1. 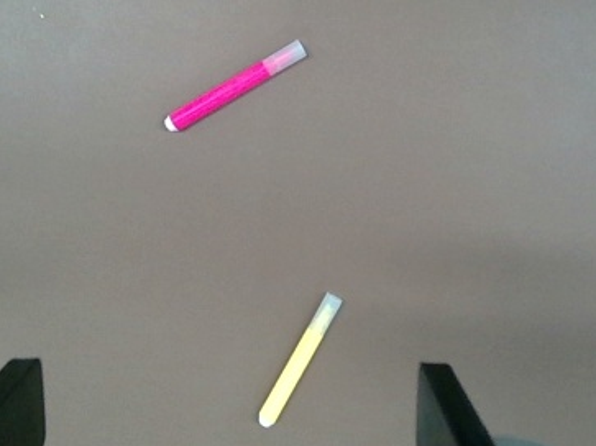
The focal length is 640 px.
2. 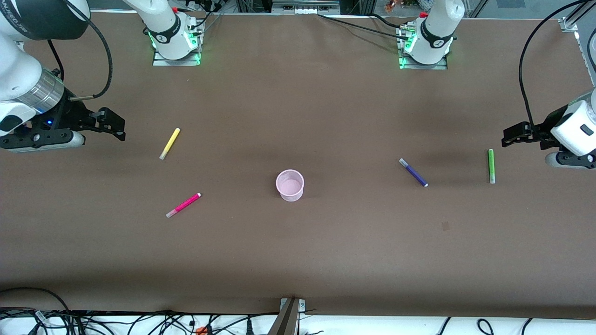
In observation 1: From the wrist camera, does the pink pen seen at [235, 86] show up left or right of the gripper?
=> left
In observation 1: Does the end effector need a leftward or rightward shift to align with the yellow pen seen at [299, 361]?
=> right
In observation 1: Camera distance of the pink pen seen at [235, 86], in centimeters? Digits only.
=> 54
